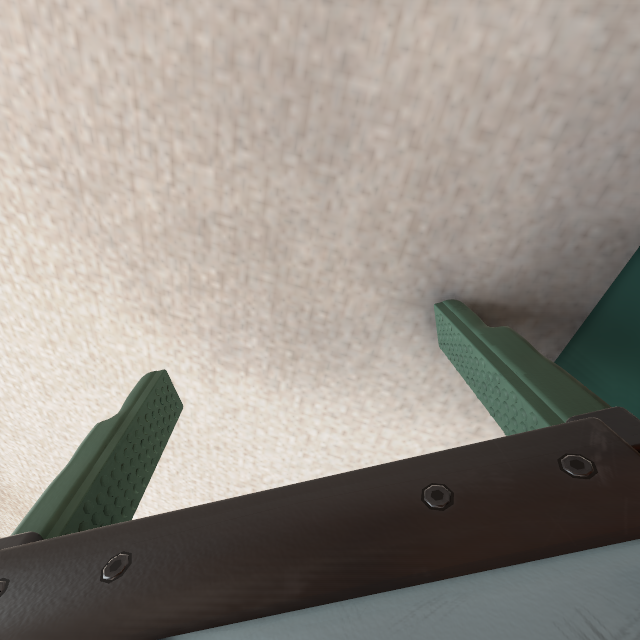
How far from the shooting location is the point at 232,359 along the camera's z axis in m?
0.189

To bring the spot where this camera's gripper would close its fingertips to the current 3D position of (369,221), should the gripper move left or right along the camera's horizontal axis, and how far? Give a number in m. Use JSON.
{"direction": "right", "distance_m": 0.025}

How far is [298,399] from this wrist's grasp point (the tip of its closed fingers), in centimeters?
5.0

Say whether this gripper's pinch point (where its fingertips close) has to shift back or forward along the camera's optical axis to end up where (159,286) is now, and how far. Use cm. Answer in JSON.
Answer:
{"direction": "forward", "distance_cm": 2.2}

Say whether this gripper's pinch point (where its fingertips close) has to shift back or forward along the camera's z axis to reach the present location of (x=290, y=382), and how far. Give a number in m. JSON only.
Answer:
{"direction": "forward", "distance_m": 0.037}

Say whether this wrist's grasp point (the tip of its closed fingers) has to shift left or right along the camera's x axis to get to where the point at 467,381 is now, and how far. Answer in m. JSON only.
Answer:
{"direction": "right", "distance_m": 0.056}

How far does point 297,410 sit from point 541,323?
0.401 feet

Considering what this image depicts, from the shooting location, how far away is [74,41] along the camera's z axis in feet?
0.413

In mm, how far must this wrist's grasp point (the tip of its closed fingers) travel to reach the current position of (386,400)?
55

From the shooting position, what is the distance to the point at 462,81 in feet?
0.357

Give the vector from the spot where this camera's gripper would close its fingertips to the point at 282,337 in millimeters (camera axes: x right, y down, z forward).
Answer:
(-11, -7, 23)

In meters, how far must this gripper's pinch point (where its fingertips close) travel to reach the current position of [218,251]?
0.058

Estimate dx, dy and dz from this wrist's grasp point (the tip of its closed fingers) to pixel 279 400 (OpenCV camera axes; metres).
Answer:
(-0.015, 0.028, 0.046)

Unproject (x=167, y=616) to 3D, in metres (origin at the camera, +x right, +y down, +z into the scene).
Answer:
(-0.020, 0.039, 0.049)

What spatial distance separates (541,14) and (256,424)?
20.5 centimetres

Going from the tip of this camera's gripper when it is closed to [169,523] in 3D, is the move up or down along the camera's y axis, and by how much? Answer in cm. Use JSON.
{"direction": "down", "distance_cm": 1.9}

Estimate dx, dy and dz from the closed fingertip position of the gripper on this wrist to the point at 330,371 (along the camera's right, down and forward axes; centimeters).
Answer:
(1.2, 1.0, 2.7)

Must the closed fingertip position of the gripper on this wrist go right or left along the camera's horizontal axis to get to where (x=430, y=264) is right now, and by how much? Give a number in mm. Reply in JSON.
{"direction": "right", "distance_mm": 49}

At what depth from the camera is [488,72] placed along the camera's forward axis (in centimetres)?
10.6

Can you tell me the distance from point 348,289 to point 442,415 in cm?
8.0
